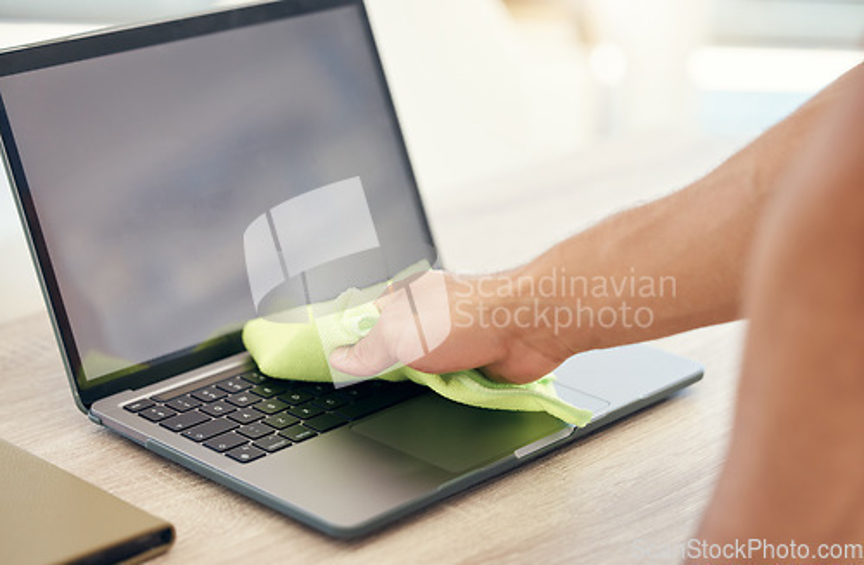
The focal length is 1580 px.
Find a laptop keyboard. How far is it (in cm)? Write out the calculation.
Location: (265, 410)
Opposite edges: (123, 406), (420, 389)
Size in the image = √((420 − 123)² + (406 − 389)²) = 297 px
Physical size ≈ 20.0 cm
Depth = focal length × physical size / size in the image = 1580 × 20.0 / 297 = 106.4 cm
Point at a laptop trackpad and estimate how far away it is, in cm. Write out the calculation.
Location: (457, 432)
Opposite edges: (353, 429), (565, 425)
Size in the image = √((565 − 353)² + (429 − 425)²) = 212 px
Physical size ≈ 13.8 cm
Depth = focal length × physical size / size in the image = 1580 × 13.8 / 212 = 102.8 cm
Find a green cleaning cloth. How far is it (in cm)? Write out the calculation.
Location: (351, 327)
Opposite edges: (247, 327), (590, 413)
Size in the image = √((590 − 247)² + (413 − 327)²) = 354 px
Physical size ≈ 24.4 cm
Depth = focal length × physical size / size in the image = 1580 × 24.4 / 354 = 108.9 cm
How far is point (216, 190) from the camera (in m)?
1.201
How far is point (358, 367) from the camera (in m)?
1.080
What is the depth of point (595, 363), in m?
1.137
